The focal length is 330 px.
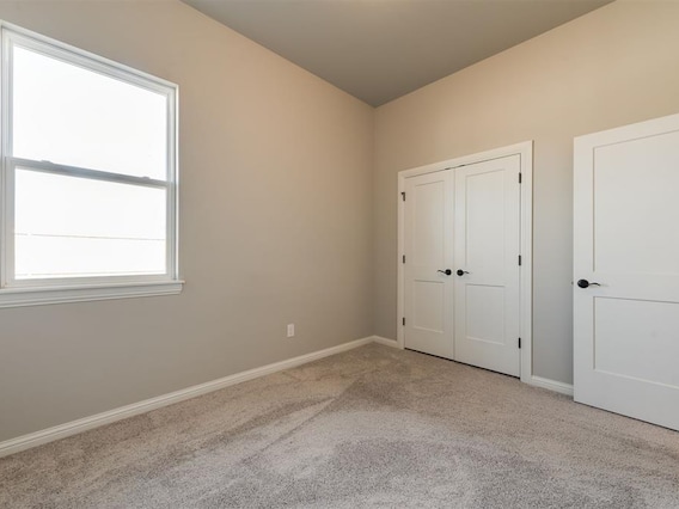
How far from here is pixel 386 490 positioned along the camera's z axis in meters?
1.53

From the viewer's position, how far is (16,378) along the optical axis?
1.83 m

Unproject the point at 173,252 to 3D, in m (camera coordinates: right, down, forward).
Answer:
(-1.26, -0.01, 2.47)

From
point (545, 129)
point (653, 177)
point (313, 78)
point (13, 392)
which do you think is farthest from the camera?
point (313, 78)

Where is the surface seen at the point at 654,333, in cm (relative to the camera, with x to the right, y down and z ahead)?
(210, 53, 217)

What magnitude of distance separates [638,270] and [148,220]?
136 inches

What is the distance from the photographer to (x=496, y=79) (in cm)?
304

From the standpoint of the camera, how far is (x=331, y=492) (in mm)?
1517

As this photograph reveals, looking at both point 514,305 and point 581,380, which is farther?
point 514,305

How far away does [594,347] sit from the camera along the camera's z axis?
240 cm

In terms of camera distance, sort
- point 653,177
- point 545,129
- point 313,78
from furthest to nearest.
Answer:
point 313,78 → point 545,129 → point 653,177

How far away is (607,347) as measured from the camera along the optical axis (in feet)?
7.70

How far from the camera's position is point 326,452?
6.02 feet

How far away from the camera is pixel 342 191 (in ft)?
12.4

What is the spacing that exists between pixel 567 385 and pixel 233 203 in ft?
10.2

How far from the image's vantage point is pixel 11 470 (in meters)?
1.68

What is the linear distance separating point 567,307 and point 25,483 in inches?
142

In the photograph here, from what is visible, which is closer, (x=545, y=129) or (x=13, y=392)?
(x=13, y=392)

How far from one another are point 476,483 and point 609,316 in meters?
1.62

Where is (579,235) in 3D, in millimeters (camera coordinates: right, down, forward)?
(1809, -141, 2457)

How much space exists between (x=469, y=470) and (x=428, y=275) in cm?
216

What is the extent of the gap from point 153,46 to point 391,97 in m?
2.50

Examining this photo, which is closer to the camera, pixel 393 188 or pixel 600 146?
pixel 600 146
